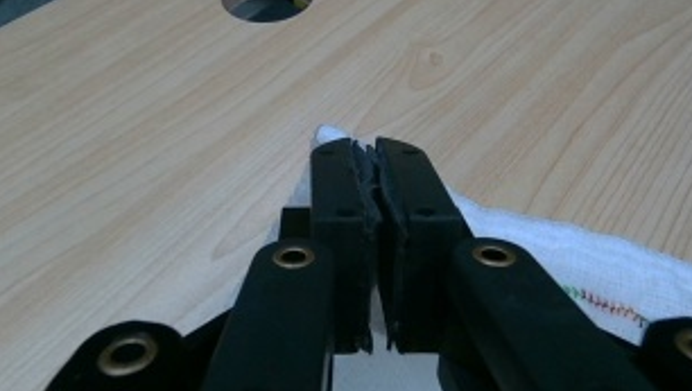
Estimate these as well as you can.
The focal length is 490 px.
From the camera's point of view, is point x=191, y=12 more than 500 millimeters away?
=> no
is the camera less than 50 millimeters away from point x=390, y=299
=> no
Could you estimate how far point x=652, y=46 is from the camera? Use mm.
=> Somewhere near 243 millimeters.
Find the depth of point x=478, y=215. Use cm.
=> Maybe 18.3 centimeters.
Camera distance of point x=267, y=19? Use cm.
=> 27.7 centimeters or so.
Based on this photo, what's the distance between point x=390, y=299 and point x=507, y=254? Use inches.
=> Roughly 0.9 inches.
